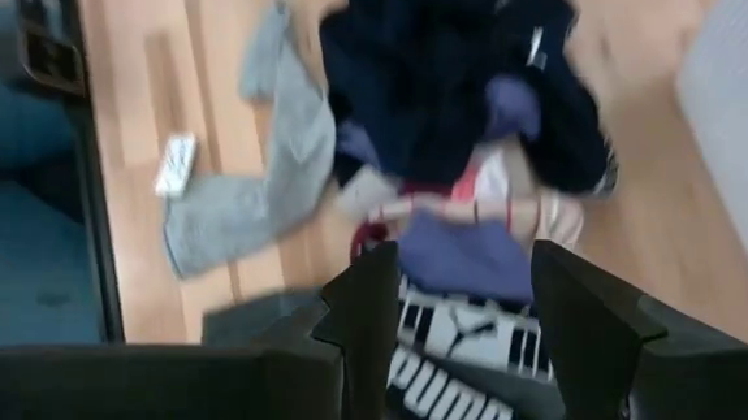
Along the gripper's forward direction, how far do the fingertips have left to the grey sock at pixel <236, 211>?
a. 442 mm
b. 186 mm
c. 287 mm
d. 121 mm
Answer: b. 186 mm
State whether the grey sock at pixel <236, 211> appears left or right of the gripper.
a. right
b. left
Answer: b. left
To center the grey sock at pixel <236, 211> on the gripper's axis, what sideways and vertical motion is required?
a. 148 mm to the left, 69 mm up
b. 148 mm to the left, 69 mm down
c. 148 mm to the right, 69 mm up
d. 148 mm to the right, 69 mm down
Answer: b. 148 mm to the left, 69 mm down
